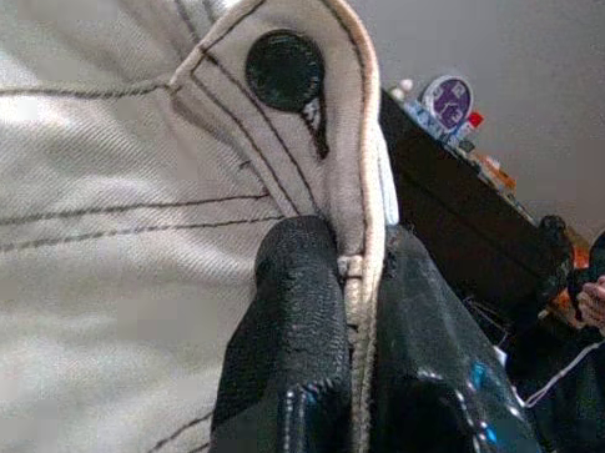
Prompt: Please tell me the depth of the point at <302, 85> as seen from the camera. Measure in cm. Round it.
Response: 9 cm.

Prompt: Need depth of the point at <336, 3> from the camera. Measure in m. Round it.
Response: 0.08 m.

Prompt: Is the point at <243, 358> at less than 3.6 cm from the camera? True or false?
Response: False.

